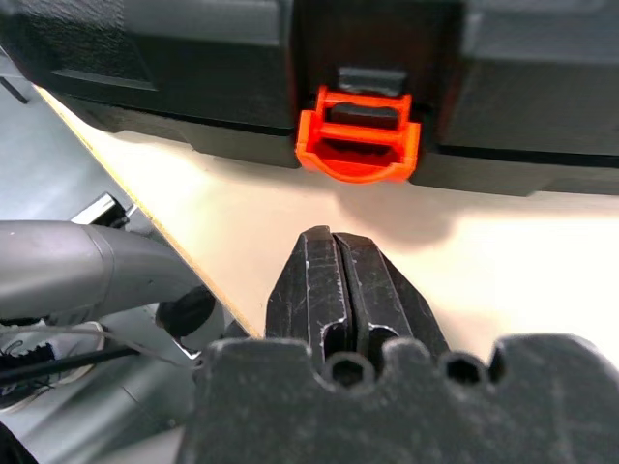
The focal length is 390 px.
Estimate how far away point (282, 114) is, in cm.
9.3
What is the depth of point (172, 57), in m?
0.085
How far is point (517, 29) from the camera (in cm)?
6.7
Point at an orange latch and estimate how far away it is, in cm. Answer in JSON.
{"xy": [355, 154], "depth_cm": 9.3}
